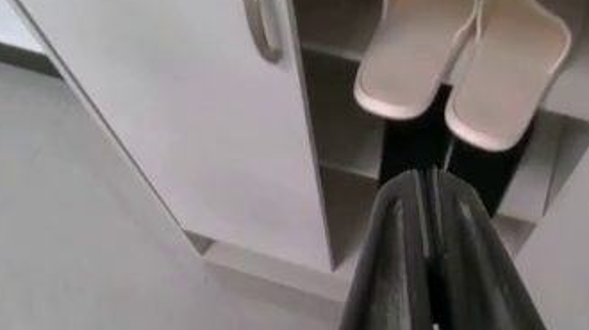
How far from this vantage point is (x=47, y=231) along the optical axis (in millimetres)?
1277

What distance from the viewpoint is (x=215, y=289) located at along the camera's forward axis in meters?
1.147

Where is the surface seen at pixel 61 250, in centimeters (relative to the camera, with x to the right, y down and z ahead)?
(-46.7, 17.7, 125.1)

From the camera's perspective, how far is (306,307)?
1.095 metres

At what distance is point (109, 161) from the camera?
51.93 inches

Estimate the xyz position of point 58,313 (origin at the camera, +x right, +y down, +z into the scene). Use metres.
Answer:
(-0.453, 0.289, 1.183)

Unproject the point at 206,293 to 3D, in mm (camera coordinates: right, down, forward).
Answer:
(-170, 249, 1149)

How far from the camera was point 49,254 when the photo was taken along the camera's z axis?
1.251 meters

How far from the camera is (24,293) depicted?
121.6 cm

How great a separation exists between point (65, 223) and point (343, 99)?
2.367 feet

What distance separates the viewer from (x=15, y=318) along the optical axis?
1191 mm

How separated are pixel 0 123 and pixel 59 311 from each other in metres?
0.469

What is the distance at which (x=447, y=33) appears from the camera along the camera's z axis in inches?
22.36

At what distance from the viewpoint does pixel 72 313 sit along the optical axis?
1.178 metres
